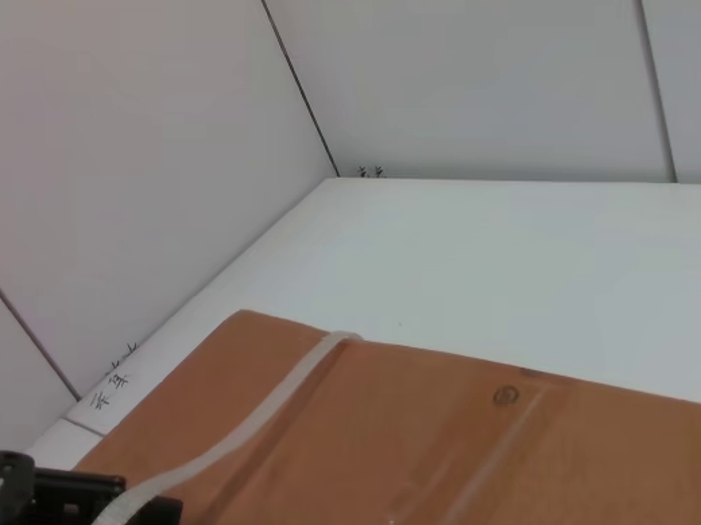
Q1. How far off is the spot at column 631, row 448 from the spot at column 507, row 370 in cm?
A1. 11.7

Q2. What depth would a depth sensor at the camera report for the spot at column 507, row 370 in cm?
A2. 59.1

Q3. Estimate the camera's range to the spot at column 434, row 37. Use cm.
A3. 83.0

Q4. I'd like the distance from the camera to the spot at column 0, row 207. Use cm.
A4. 76.7

Q5. What is the depth value of the spot at column 622, row 186 in cm?
A5. 77.8

Q6. What's the distance to the spot at column 599, row 31 from the camera position in cm?
A6. 70.5

Q7. How far into the scene is the spot at column 450, row 59, counting from the camera in cm?
A7. 83.4

Q8. If I'm looking through this camera, how far away is the spot at column 631, row 448 in cm?
A8. 49.3

